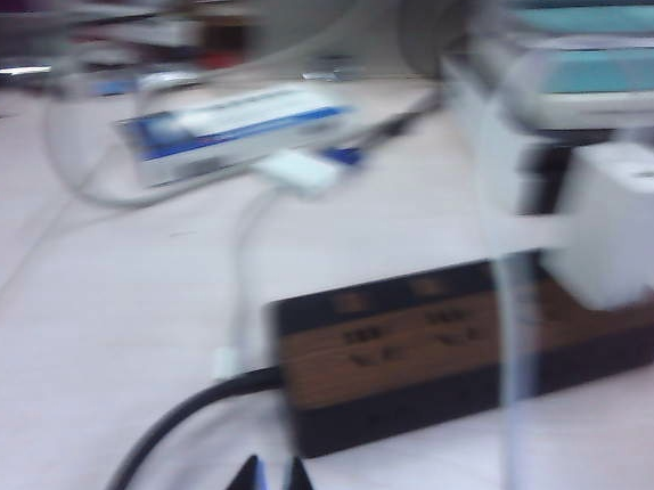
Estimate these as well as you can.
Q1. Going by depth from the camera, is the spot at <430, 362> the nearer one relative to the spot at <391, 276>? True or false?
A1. True

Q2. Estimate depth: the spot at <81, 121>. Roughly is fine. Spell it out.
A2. Fifty-three centimetres

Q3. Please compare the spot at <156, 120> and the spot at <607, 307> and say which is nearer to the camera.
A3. The spot at <607, 307>

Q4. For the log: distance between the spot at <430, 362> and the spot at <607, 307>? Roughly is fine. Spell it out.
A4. Ten centimetres

